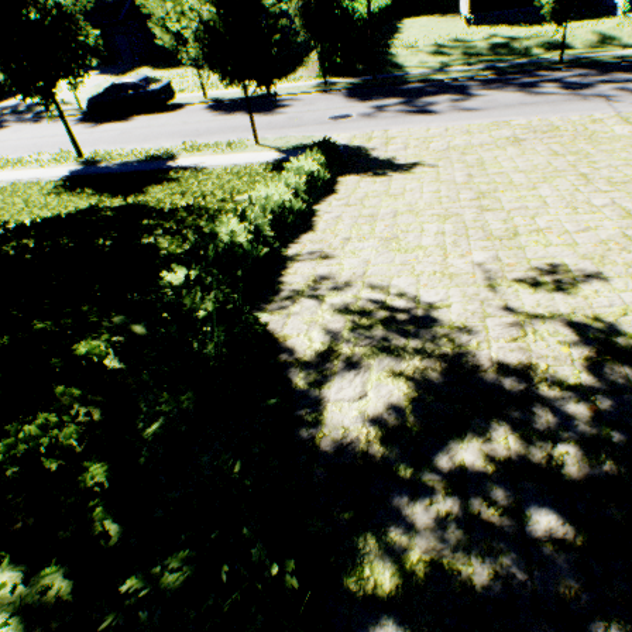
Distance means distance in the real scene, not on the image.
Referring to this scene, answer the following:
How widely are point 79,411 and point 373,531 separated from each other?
2889mm

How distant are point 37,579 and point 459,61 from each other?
30690 millimetres

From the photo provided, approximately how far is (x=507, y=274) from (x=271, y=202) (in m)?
4.78

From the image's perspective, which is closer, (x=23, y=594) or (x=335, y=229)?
(x=23, y=594)

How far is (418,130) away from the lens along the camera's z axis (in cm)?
1531

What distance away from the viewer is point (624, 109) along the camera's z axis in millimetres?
14128

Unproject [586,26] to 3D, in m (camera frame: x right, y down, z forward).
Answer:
(17.14, -18.35, 27.18)

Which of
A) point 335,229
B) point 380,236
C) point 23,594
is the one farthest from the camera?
point 335,229

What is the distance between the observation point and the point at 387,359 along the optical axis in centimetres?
466

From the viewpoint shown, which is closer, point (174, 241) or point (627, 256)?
point (627, 256)

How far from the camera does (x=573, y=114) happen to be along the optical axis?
14361 millimetres

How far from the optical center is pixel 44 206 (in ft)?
40.1

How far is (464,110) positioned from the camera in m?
16.8

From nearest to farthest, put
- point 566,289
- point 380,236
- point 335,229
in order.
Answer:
point 566,289 → point 380,236 → point 335,229

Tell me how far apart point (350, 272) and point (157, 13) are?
2450 centimetres

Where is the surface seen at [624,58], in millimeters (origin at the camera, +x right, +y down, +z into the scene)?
(15032, -12536, 20717)

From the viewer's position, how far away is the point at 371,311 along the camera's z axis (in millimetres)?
5467

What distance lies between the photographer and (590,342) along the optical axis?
14.2ft

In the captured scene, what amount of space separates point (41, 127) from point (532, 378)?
2951cm

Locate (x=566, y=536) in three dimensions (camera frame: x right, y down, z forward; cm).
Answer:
(170, 149, 290)

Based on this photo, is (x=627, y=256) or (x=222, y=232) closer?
(x=627, y=256)

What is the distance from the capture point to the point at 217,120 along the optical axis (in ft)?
70.0

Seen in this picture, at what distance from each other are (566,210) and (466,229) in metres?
1.91
